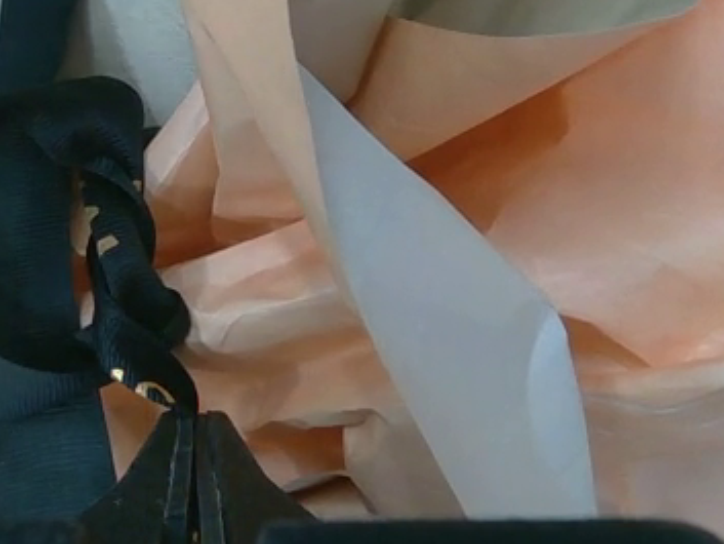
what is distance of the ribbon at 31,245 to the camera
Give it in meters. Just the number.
0.150
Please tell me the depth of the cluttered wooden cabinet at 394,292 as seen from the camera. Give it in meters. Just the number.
no cluttered wooden cabinet visible
